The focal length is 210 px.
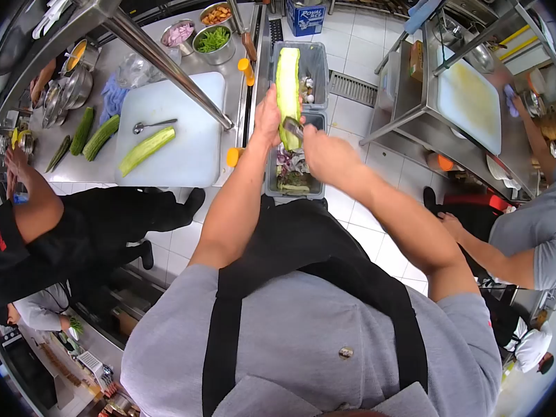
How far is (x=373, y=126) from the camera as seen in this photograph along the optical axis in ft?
4.063

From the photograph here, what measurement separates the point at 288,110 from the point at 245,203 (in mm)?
207

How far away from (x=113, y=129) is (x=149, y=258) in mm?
1214

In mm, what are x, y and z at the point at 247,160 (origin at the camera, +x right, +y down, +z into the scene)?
(-58, -90, 392)

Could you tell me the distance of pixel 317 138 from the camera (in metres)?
0.343

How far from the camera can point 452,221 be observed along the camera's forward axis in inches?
22.99

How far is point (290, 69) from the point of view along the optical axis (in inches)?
14.60

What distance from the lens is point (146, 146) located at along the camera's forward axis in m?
0.523

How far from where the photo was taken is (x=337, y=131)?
1.348 metres

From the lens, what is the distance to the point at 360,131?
1301 millimetres

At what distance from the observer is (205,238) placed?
34.3 cm

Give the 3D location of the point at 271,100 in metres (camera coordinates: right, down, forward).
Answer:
(-0.013, -0.206, 0.371)

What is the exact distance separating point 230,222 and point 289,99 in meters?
0.269

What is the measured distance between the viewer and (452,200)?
4.117ft

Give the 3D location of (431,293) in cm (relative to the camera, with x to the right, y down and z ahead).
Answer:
(22.3, 12.7, 23.5)
